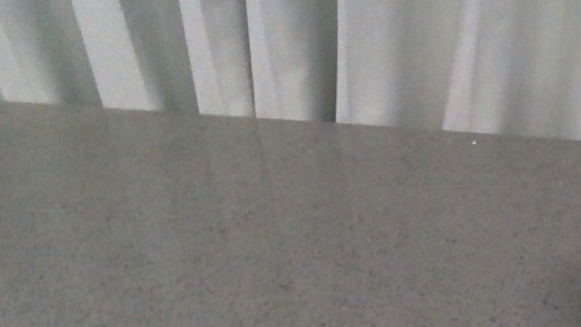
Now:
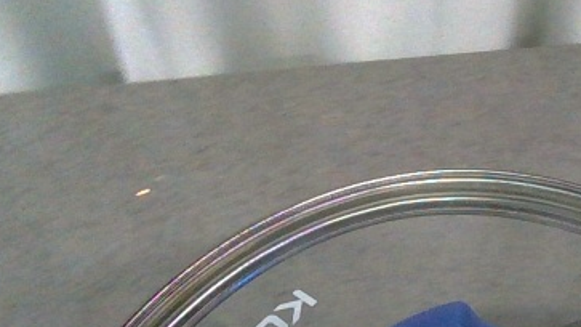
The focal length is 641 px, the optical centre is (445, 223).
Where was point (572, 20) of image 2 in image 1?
out of view
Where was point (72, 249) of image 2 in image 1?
[416, 197]
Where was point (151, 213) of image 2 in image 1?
[459, 190]
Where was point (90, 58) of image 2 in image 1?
[425, 115]
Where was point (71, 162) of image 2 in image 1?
[412, 162]
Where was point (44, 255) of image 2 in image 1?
[401, 197]
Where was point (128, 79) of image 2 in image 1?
[442, 131]
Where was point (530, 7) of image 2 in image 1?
out of view
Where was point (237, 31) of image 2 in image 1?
[514, 111]
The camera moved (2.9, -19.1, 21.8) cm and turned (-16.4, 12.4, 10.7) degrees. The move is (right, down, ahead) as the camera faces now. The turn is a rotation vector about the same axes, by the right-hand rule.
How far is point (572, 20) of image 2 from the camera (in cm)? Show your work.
In image 1: out of view, so can't triangulate
Depth ≈ 48.0 cm
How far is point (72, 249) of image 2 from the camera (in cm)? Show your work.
In image 1: (416, 197)
Lens distortion: small
Without the rotation = (416, 197) rotated by (16.4, -12.4, -10.7) degrees = (245, 22)
Parallax in y = 22 − 249 = -227 px
Pixels from centre = 22 − 223 = -201 px
Depth = (focal length × move down − pixels from centre × move ahead) / parallax = (641 × (-19.1) − (-201) × 21.8) / (-227) = (-12243.1 − (-4381.8)) / (-227) = -7861.3 / (-227) = 34.6 cm
